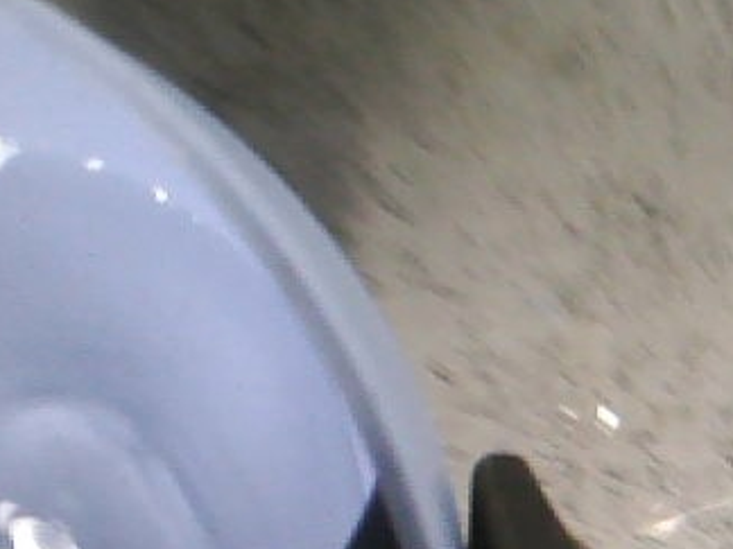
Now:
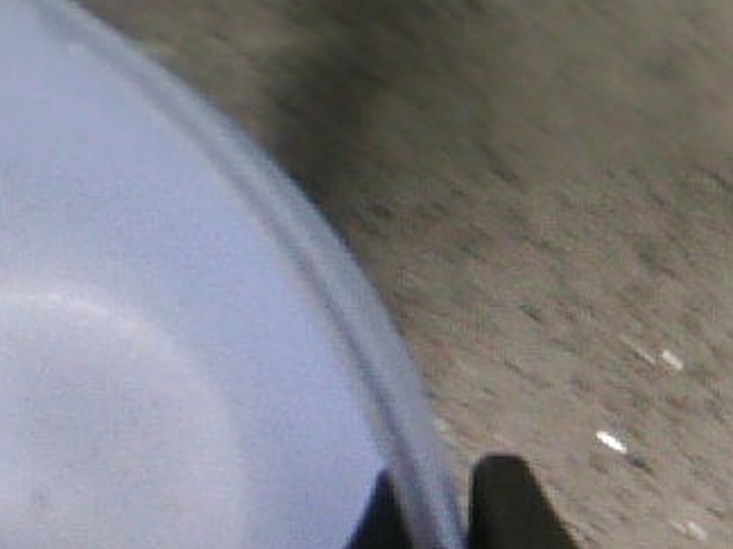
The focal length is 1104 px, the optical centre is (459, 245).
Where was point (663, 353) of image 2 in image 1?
[589, 414]
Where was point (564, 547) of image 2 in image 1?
on the gripper
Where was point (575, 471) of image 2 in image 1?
out of view
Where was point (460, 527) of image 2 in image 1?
on the gripper
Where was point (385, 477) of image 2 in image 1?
on the gripper
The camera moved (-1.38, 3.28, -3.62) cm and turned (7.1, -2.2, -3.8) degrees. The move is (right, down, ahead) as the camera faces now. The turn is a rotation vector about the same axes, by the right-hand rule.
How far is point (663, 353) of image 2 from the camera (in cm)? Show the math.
In image 1: (589, 414)
Lens distortion: small
Without the rotation = (589, 414) rotated by (-7.1, 2.2, 3.8) degrees = (620, 569)
Disparity in y = 569 - 353 = 216 px
Pixels from centre = 569 - 245 = 324 px
Depth = (focal length * move down - pixels from centre * move ahead) / disparity = (1104 * 3.28 - 324 * (-3.62)) / 216 = (3621.12 - (-1172.88)) / 216 = 4794 / 216 = 22.2 cm
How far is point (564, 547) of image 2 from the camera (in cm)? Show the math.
In image 1: it moves with the camera, so can't triangulate
Depth ~ 9.4 cm
